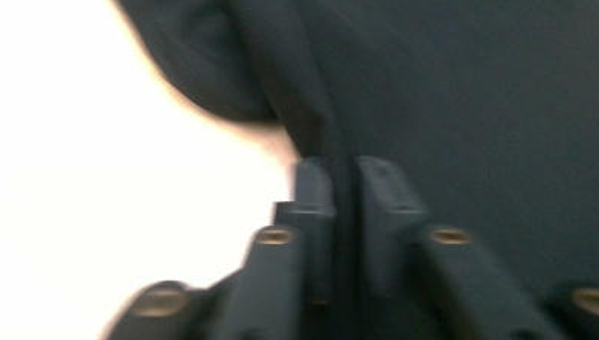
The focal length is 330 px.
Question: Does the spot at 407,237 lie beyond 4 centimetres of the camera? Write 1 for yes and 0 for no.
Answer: 1

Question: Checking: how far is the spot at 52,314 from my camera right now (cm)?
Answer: 13.0

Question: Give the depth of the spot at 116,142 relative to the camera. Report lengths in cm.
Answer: 15.7

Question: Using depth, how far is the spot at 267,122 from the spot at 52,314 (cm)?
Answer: 11.7

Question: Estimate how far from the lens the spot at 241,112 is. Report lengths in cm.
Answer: 15.6

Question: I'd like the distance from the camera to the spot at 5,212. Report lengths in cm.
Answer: 14.6

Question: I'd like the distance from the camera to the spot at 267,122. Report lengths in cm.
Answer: 16.0

